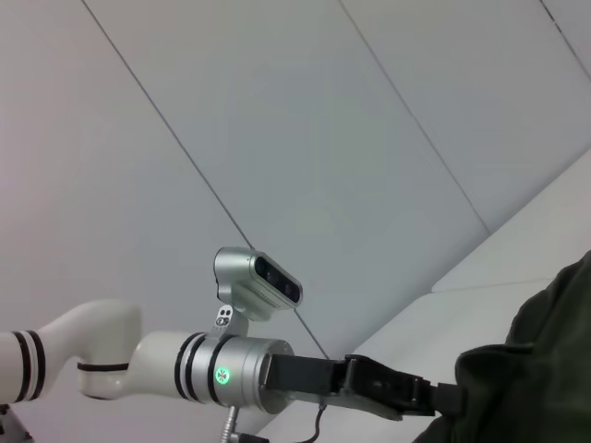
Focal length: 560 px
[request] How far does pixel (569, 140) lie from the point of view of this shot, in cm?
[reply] 117.1 cm.
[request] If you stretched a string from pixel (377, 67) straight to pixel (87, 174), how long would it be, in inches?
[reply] The distance is about 21.5 in.
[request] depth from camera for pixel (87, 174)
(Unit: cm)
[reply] 86.1 cm, roughly.
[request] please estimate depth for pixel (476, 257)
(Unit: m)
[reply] Close to 0.960 m.
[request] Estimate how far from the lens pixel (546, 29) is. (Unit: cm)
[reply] It's about 117.6 cm away.
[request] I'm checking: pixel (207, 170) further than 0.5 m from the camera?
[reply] yes
